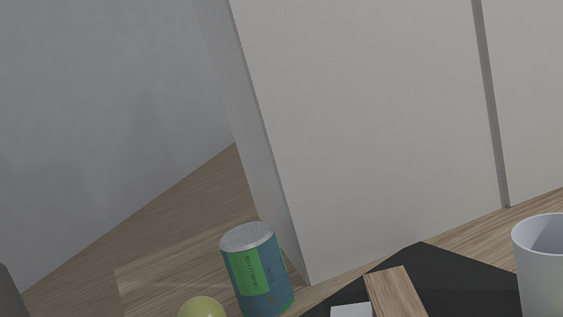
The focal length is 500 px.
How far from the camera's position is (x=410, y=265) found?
66.7 cm

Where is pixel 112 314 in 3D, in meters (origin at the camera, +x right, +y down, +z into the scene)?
(-0.855, 0.790, 2.508)

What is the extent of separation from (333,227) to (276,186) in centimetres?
9.7

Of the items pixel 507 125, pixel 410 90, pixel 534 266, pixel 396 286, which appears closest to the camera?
pixel 534 266

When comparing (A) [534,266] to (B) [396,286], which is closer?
(A) [534,266]

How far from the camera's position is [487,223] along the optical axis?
0.718m

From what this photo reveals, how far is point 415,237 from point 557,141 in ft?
0.827

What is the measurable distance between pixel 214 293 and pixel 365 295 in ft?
0.757

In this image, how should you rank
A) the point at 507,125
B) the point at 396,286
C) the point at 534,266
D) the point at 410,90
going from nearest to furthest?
the point at 534,266 < the point at 396,286 < the point at 410,90 < the point at 507,125

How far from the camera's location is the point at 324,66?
0.619 m

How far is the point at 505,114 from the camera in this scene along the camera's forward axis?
698mm

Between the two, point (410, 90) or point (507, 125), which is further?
point (507, 125)

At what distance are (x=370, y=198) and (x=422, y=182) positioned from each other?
0.080 m

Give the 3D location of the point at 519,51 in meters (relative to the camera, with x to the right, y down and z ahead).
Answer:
(0.323, -0.145, 0.680)

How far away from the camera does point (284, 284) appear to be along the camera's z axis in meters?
0.637

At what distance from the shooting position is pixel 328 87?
626 millimetres

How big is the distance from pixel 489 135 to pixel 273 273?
36.4 cm

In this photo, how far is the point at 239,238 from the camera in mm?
628

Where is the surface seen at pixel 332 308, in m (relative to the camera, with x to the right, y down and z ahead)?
(0.056, 0.165, 0.550)

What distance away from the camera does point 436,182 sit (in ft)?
2.307

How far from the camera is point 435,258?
0.667m

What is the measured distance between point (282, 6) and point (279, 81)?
0.088 m
